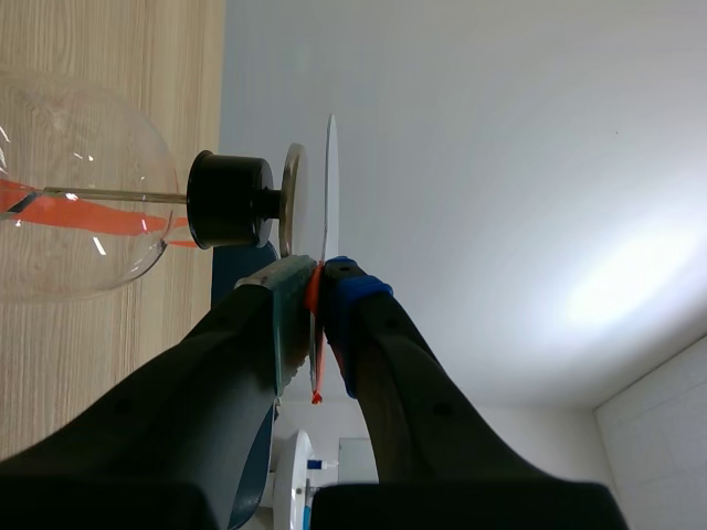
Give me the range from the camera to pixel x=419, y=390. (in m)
0.069 metres
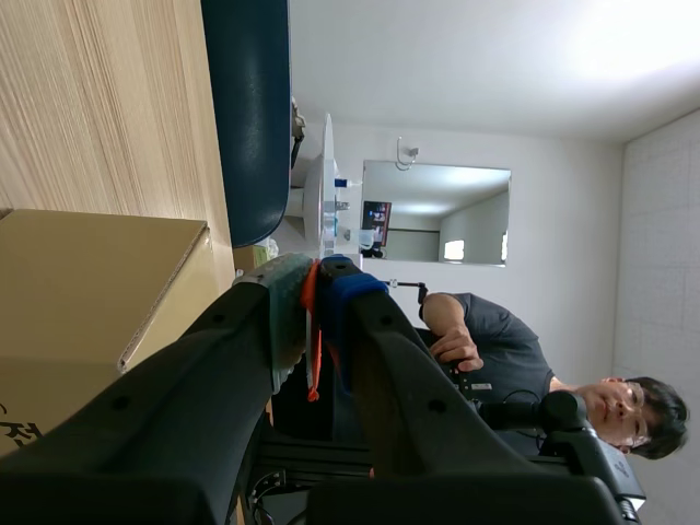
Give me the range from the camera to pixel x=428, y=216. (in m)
2.948 metres
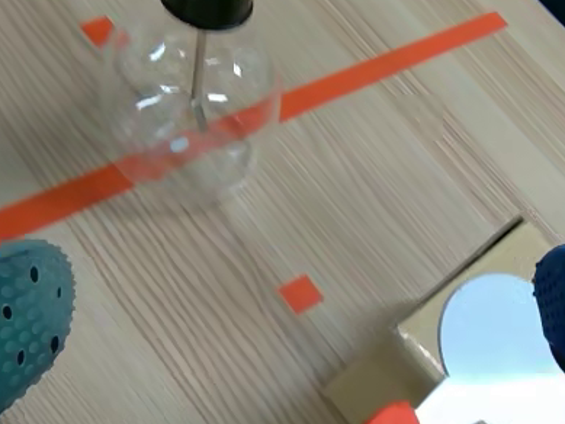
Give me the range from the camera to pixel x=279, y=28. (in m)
0.437 metres
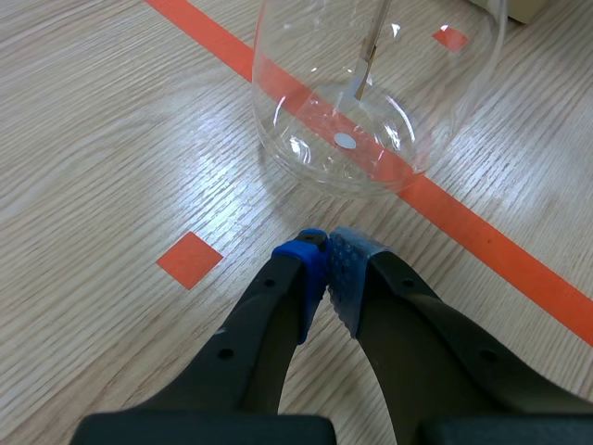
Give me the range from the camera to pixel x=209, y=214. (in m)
0.166 metres
